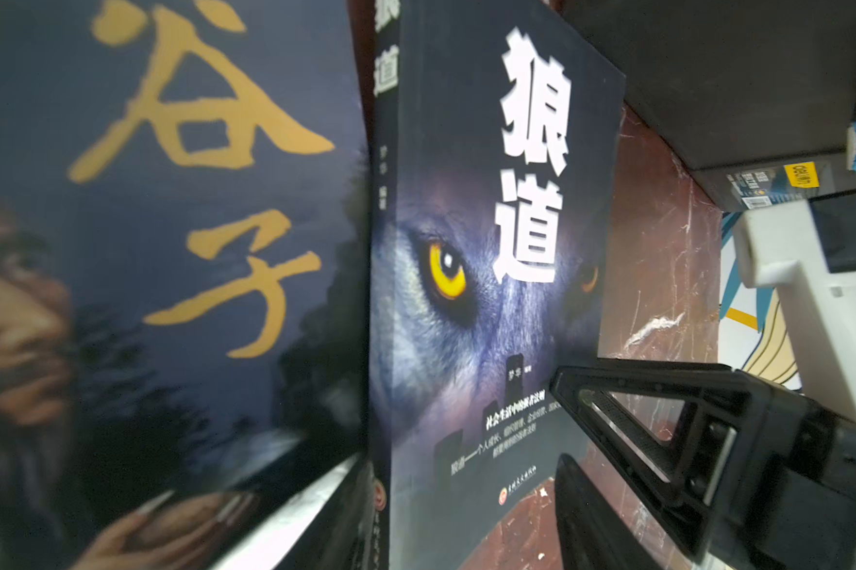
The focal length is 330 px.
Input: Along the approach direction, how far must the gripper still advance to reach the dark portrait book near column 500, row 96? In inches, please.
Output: Roughly 2.8 inches ahead of the tips.
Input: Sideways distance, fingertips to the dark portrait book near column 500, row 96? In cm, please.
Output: Looks like 1.3 centimetres right.
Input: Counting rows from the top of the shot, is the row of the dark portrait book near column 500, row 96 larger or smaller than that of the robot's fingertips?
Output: The row number is smaller for the dark portrait book near column 500, row 96.
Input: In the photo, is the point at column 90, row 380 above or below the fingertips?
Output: The point at column 90, row 380 appears above the fingertips in the photo.
